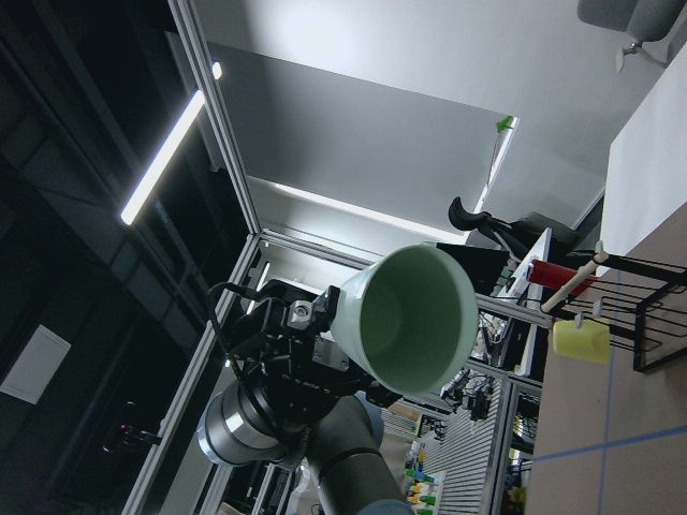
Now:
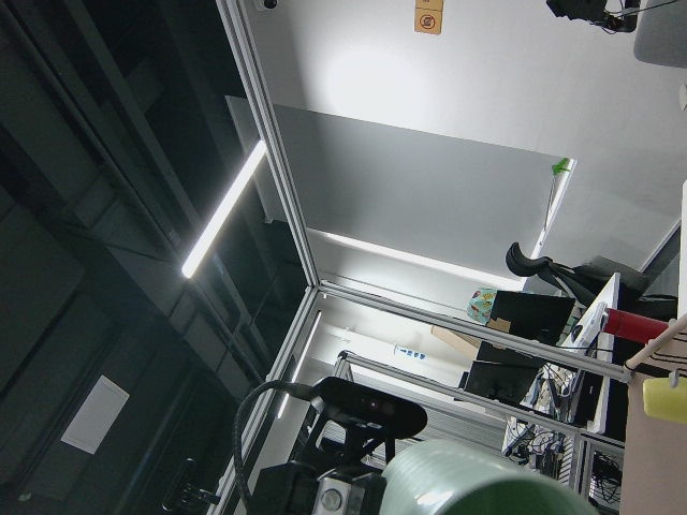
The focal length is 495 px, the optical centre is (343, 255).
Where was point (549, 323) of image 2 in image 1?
[484, 274]
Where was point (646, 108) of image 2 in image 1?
[587, 69]
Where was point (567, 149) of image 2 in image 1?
[511, 107]
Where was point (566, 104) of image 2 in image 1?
[513, 61]
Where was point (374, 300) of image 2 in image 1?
[314, 249]
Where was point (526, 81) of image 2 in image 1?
[476, 34]
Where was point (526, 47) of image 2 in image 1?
[477, 0]
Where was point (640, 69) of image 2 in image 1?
[581, 29]
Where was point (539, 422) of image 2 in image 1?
[473, 367]
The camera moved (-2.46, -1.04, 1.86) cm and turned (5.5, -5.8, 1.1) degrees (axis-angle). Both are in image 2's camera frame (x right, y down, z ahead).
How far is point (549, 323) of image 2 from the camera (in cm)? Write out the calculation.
In image 1: (484, 274)
Lens distortion: small
With the camera's turn undone = (484, 274) rotated by (-5.5, 5.8, -1.1) degrees = (542, 320)
Parallax in x = 542 − 549 = -7 px, too small to triangulate
Depth by eye ≈ 211.8 cm
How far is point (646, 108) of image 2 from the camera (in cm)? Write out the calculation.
In image 1: (587, 69)
Lens distortion: small
With the camera's turn undone = (587, 69) rotated by (-5.5, 5.8, -1.1) degrees = (640, 108)
Parallax in x = 640 − 646 = -6 px, too small to triangulate
Depth by eye ≈ 274.1 cm
